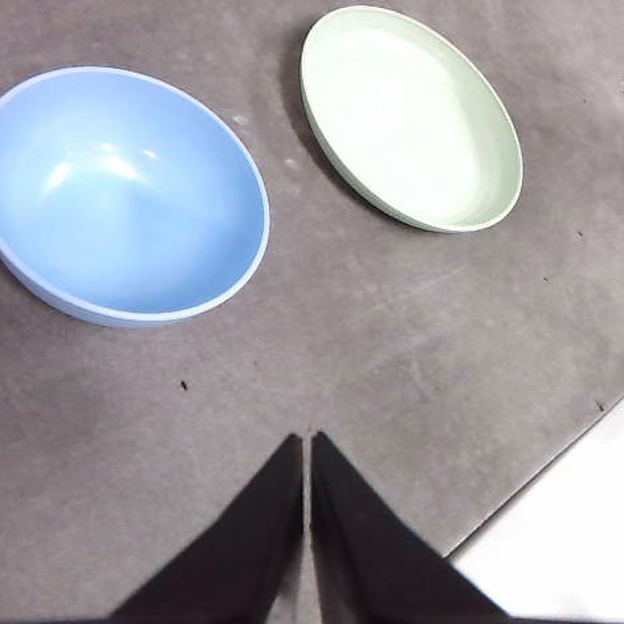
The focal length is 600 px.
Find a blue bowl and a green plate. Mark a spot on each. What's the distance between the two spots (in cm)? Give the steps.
Blue bowl: pixel (119, 199), depth ≈ 32.8 cm
Green plate: pixel (408, 121), depth ≈ 48.3 cm
Offset in the image plane ≈ 20.4 cm
Depth offset = 48.3 - 32.8 = 15.5 cm
Straight-line distance = √(offset in the image plane² + depth offset²) = √(20.4² + 15.5²) = 25.6 cm
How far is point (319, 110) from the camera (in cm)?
43.4
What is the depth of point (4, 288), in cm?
29.2
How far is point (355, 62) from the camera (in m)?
0.471
